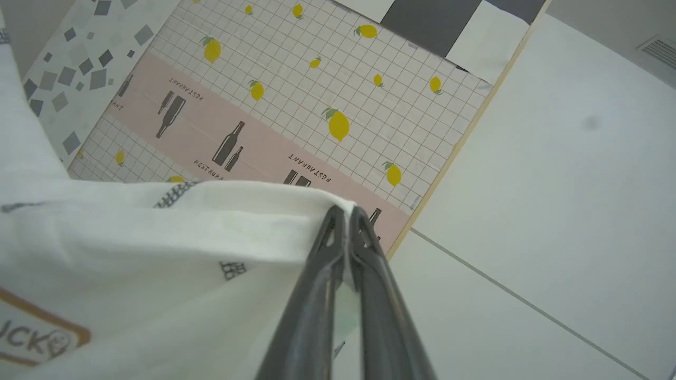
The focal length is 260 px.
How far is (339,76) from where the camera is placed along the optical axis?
930 mm

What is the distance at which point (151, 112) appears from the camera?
1004 millimetres

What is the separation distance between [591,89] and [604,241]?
0.600 m

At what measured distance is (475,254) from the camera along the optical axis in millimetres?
994

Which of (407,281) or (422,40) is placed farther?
(407,281)

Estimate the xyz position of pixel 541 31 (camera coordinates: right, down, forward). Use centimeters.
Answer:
(84.7, -65.9, 104.5)

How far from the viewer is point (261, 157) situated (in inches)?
36.88

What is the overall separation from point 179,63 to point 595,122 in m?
1.653

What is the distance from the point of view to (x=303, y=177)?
0.911 meters

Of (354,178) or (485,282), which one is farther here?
(485,282)

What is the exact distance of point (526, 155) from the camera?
100.8 centimetres

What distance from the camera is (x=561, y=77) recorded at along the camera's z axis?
1020mm

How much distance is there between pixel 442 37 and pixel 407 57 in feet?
0.451

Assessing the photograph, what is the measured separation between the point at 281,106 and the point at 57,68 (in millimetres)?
1070

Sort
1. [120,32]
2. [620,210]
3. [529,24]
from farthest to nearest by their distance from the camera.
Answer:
[120,32], [620,210], [529,24]

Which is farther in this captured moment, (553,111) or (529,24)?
(553,111)

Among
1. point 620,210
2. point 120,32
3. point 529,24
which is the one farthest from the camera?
point 120,32

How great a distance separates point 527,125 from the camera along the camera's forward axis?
1018 millimetres

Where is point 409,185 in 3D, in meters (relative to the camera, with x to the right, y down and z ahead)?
(0.235, -0.013, 0.862)

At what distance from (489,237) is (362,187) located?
54.7 cm

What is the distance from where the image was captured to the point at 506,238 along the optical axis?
98.8 centimetres

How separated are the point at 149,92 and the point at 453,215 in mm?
1294

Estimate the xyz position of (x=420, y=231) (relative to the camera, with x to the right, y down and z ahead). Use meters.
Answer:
(0.323, 0.165, 1.024)
